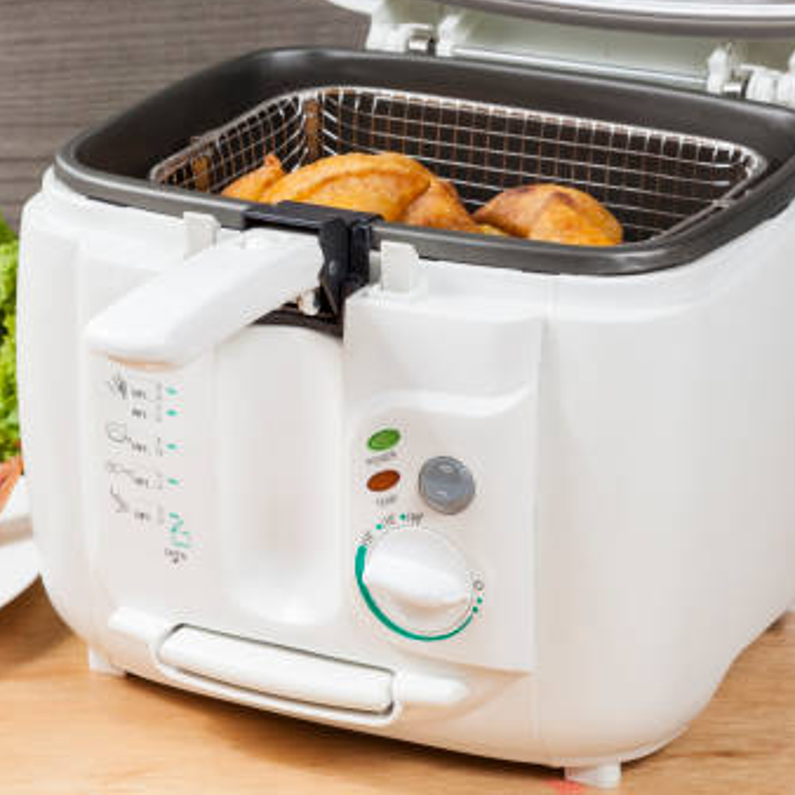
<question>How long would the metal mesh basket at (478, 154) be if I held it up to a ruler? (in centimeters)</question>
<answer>24.5 cm</answer>
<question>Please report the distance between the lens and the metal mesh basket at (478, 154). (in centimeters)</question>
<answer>120.3 cm</answer>
